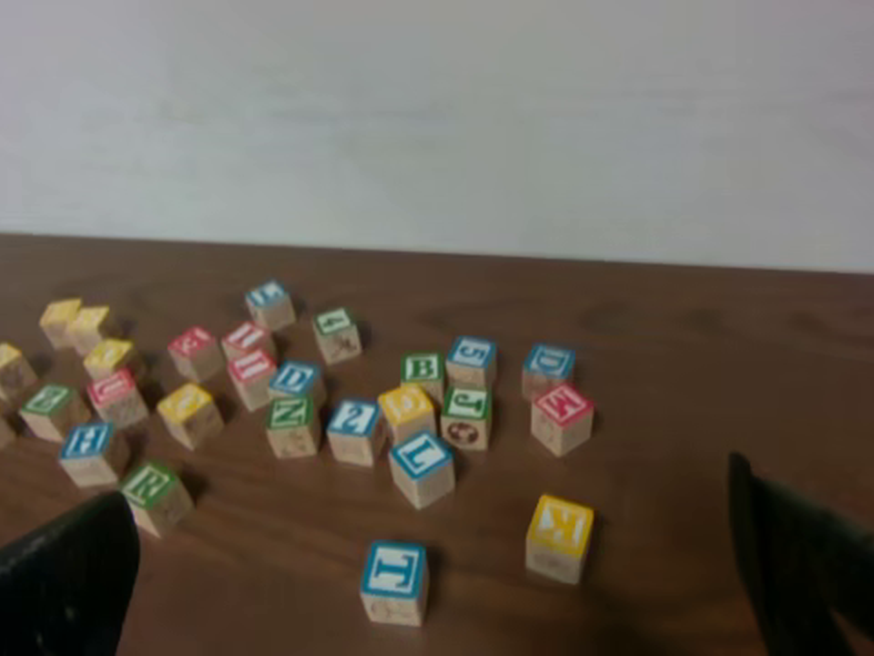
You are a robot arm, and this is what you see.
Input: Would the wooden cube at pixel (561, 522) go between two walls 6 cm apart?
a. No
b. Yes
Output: b.
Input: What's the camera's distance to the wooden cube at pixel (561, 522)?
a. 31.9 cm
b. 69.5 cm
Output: a.
